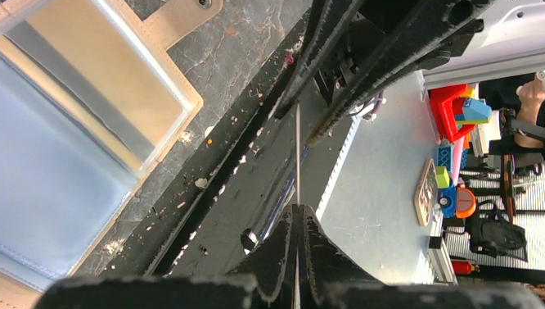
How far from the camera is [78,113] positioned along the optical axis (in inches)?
7.42

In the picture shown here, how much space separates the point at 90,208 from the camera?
18.8 centimetres

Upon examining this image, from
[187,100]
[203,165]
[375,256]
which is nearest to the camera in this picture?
[187,100]

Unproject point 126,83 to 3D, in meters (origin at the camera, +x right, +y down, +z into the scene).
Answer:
(-0.082, -0.040, 0.210)

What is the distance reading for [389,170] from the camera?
0.55m

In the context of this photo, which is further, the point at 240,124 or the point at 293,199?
the point at 293,199

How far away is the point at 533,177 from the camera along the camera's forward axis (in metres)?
3.61

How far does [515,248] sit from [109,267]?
4218 millimetres

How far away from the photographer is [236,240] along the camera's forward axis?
0.28 meters

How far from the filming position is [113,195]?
0.648 feet

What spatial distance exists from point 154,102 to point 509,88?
1298 mm

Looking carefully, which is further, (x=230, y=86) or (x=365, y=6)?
(x=230, y=86)

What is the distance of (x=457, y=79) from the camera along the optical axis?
71.9 centimetres

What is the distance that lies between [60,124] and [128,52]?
0.192ft

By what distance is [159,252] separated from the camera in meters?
0.24

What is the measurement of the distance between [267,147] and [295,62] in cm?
10.8

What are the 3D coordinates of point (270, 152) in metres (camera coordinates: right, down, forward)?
(-0.001, -0.001, 0.319)

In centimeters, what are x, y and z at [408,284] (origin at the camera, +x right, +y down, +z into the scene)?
(1.3, 1.2, 3.2)

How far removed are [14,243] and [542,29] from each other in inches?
17.88

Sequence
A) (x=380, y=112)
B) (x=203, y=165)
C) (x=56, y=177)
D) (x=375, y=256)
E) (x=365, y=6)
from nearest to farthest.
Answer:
(x=365, y=6) < (x=56, y=177) < (x=203, y=165) < (x=375, y=256) < (x=380, y=112)

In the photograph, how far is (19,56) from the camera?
0.562 feet

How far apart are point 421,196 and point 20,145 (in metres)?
0.63

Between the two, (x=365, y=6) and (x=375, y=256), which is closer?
(x=365, y=6)
